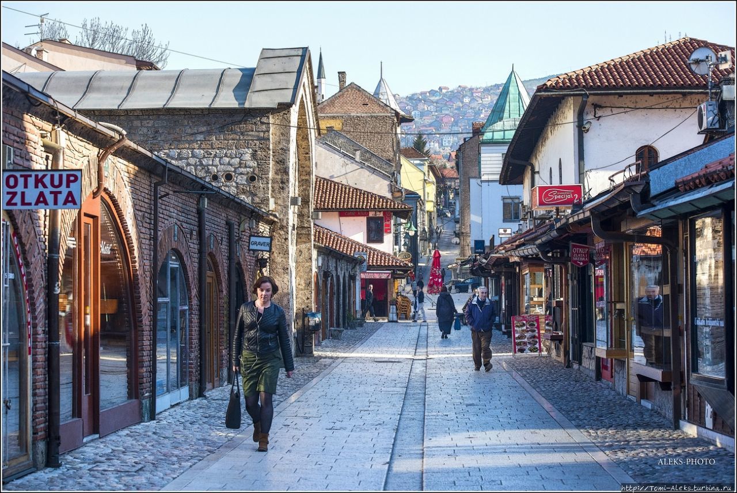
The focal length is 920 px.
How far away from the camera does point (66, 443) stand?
920 cm

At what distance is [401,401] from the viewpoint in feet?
46.5

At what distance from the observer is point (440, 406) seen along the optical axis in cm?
1351

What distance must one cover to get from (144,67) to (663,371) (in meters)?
25.8

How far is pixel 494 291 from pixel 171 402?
32.7 m

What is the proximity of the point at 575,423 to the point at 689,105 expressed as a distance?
42.0 ft

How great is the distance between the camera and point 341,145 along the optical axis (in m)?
56.0

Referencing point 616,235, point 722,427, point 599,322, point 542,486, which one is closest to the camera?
point 542,486

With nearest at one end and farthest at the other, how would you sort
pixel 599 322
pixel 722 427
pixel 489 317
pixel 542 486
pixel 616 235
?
pixel 542 486 < pixel 722 427 < pixel 616 235 < pixel 599 322 < pixel 489 317

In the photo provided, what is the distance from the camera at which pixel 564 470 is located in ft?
27.3

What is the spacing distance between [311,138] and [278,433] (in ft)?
51.3

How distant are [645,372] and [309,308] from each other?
14179mm

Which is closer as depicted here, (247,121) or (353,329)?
(247,121)

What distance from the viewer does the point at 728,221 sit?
848 centimetres

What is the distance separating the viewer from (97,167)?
10227 millimetres

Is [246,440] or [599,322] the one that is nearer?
[246,440]

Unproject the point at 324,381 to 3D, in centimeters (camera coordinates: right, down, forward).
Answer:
(-83, 256, 1744)

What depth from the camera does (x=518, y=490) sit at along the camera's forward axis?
7.48 metres

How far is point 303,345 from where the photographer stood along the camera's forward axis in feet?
79.3

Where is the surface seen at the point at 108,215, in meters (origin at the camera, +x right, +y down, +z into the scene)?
(-3.09, -0.37, 10.95)

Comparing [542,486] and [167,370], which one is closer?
[542,486]

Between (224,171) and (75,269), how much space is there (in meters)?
12.3

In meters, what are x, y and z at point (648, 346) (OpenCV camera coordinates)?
(3.68, 1.31, 12.10)
